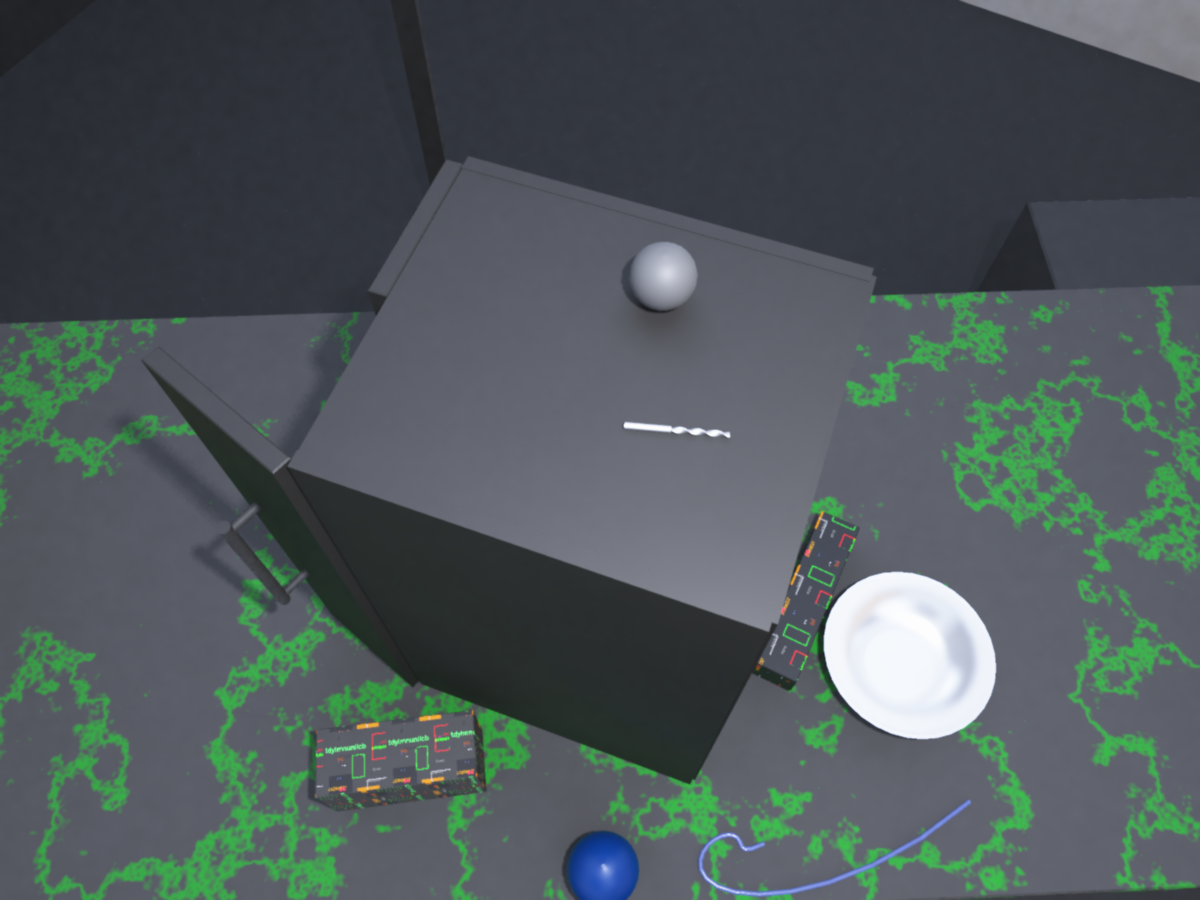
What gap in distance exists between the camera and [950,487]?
111.3 cm

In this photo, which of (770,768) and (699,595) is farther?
(770,768)

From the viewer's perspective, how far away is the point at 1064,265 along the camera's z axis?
1819 mm

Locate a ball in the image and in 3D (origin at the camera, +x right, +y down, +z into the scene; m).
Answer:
(603, 867), at (0.003, 0.373, 0.858)

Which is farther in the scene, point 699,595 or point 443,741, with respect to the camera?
point 443,741

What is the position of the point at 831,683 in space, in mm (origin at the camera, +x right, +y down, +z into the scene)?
(242, 244, 1005)

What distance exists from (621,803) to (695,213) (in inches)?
73.96

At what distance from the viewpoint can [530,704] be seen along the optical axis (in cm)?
89.8

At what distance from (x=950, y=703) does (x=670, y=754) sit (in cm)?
31.5

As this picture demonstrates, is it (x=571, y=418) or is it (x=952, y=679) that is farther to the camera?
(x=952, y=679)

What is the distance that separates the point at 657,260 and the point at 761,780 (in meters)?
0.59

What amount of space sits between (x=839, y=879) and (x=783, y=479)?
536mm

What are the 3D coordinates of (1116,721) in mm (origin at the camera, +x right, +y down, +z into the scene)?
(531, 279, 987)

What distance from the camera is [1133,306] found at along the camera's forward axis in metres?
1.24

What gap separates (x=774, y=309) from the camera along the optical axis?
0.62 m

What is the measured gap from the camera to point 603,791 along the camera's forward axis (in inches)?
37.51

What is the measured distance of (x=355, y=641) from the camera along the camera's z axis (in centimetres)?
102.4

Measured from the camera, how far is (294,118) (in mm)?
2697
